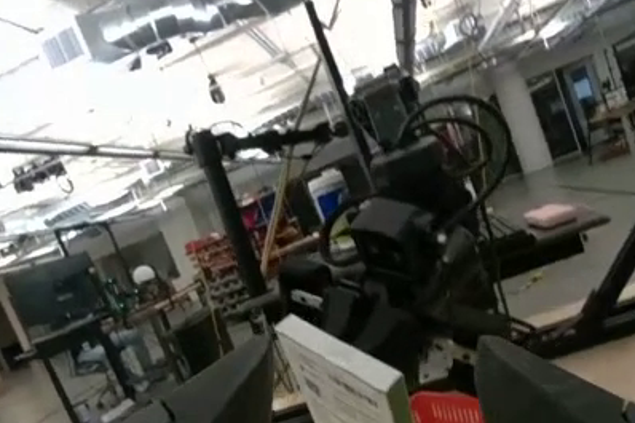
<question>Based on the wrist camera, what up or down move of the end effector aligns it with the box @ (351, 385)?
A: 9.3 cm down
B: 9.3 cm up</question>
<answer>A</answer>
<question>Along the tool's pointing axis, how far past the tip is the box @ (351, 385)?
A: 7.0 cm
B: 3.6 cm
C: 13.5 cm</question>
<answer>C</answer>
